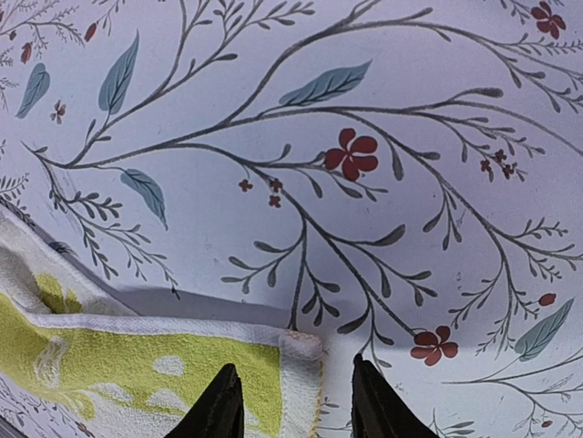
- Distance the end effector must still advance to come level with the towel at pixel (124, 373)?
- 0.9 cm
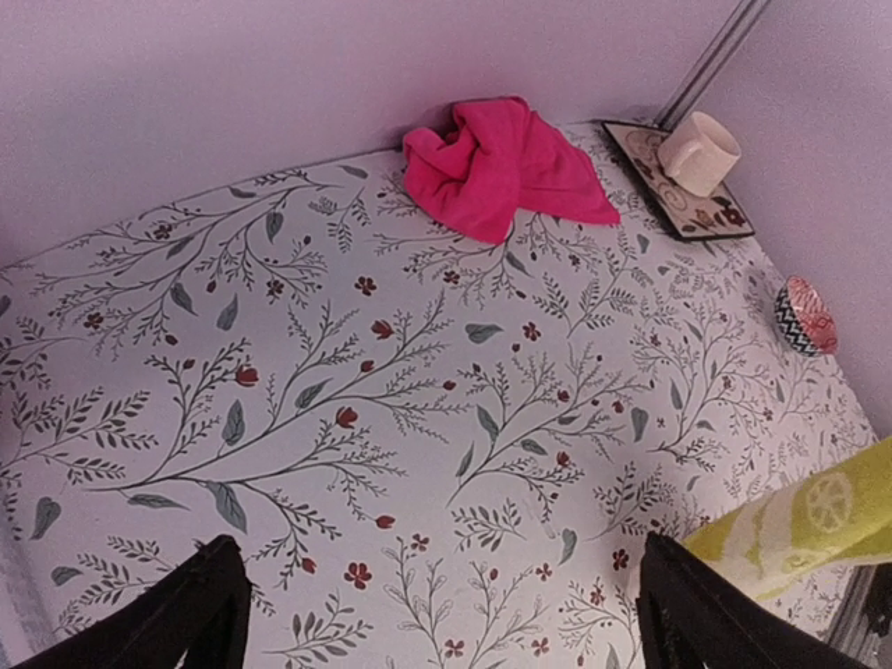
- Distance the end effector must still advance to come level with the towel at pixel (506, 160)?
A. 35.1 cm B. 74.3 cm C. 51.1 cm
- A
